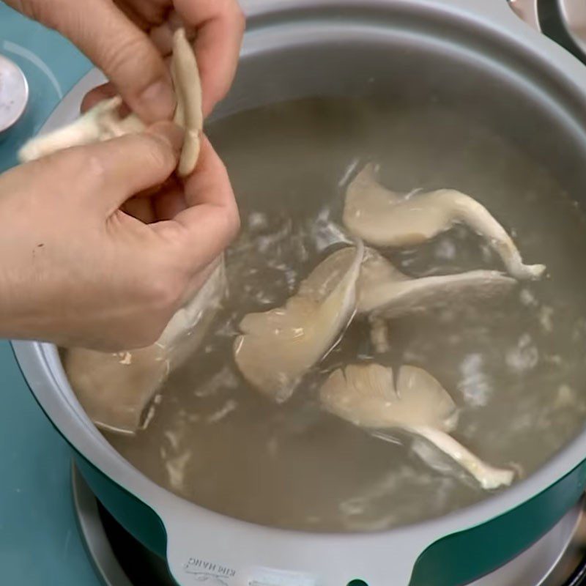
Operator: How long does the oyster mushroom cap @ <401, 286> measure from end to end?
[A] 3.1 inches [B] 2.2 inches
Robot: [A] 3.1 inches
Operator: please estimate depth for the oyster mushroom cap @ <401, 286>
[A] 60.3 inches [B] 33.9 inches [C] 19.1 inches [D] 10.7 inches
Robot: [C] 19.1 inches
